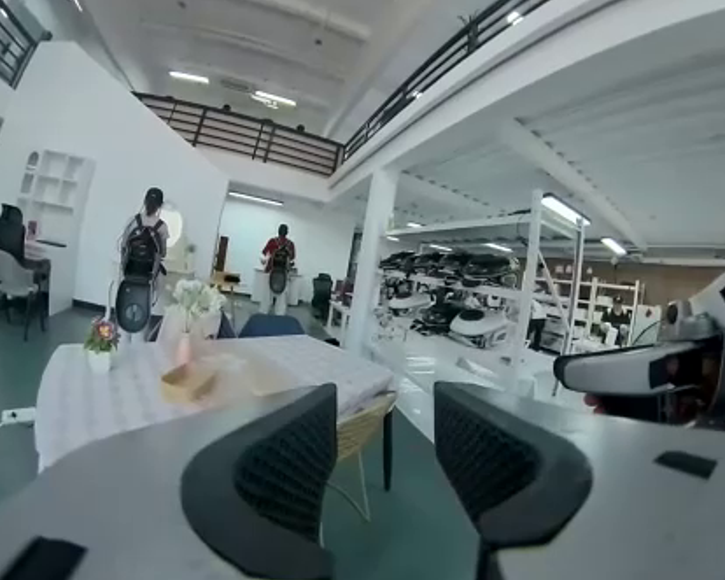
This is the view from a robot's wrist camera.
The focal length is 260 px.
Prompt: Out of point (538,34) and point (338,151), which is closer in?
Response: Between point (538,34) and point (338,151), the lens is nearest to point (538,34).

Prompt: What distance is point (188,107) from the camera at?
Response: The photo places point (188,107) at a depth of 403 cm.

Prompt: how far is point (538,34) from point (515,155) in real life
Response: Straight-line distance, point (515,155) to point (538,34): 165 cm.

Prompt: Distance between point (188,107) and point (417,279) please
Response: Point (417,279) lies at a distance from point (188,107) of about 557 cm.

